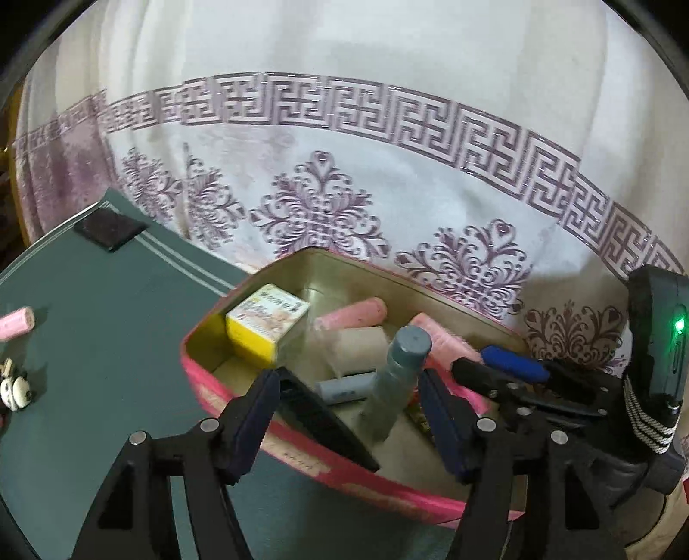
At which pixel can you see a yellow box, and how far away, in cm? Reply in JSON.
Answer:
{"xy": [267, 321], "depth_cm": 18.4}

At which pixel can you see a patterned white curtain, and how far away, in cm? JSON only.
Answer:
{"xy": [344, 172], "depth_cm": 20.3}

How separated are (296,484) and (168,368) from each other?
0.458 feet

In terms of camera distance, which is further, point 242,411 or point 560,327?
point 560,327

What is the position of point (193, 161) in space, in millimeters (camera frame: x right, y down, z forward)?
(-159, -143, 212)

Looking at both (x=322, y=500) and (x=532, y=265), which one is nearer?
(x=322, y=500)

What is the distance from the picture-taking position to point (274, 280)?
0.753ft

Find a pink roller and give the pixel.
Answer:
(15,323)

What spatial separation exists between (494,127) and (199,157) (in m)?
0.260

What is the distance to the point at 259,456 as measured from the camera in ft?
0.500

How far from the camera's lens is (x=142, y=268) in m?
0.252

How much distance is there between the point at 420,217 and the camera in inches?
7.82

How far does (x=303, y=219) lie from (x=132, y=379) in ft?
0.713

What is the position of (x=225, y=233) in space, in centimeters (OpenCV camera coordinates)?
(-13.9, -7.5, 27.3)

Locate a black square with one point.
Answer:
(110, 228)

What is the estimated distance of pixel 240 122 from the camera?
0.585ft

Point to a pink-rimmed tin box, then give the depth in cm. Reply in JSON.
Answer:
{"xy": [301, 456], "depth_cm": 12.7}

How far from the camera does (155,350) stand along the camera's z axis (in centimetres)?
18.8

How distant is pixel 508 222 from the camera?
0.158 meters

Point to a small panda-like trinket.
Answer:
(15, 390)

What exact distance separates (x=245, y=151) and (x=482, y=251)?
0.722ft

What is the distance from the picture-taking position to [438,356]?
20.2 centimetres

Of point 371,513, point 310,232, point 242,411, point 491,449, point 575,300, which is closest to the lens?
point 491,449
